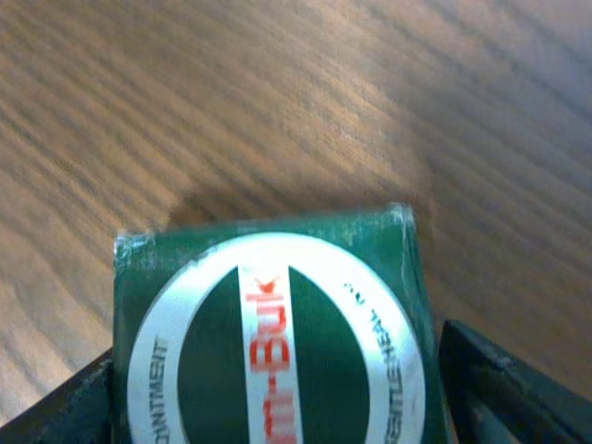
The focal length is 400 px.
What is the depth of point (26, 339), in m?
0.101
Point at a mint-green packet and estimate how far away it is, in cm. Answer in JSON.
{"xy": [274, 334], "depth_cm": 7.4}
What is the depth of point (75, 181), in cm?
11.0
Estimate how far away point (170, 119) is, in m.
0.114
